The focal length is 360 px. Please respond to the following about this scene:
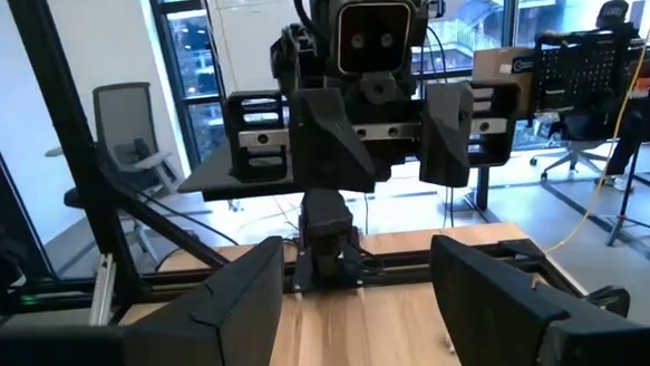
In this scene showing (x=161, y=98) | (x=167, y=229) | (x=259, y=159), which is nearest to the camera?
(x=259, y=159)

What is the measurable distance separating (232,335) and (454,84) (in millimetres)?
196

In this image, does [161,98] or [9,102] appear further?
[161,98]

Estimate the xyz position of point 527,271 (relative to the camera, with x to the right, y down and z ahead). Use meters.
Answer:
(0.348, 0.152, 0.610)

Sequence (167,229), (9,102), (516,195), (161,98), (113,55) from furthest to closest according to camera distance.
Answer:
1. (161,98)
2. (113,55)
3. (516,195)
4. (9,102)
5. (167,229)

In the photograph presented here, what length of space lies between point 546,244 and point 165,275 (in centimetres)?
218.8

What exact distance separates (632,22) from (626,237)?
3.948ft

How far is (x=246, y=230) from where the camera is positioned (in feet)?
8.63

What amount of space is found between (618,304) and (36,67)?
2.897ft

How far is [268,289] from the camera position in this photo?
8.6cm

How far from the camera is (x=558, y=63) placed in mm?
1870

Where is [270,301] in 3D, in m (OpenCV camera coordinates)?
(-0.013, 0.029, 0.087)

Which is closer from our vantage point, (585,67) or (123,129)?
(585,67)

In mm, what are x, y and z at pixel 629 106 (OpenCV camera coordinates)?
(1758, -441, 2051)

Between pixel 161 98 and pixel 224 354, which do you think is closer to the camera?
pixel 224 354

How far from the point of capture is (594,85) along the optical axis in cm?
189.8

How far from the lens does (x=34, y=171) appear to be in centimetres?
238.3

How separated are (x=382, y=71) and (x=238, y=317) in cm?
20.4

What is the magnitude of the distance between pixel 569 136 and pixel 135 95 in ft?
8.93

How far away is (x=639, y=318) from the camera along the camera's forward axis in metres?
1.55

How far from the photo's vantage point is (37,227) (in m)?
2.40

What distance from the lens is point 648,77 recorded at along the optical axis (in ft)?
6.95

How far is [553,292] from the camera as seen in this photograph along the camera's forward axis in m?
0.07
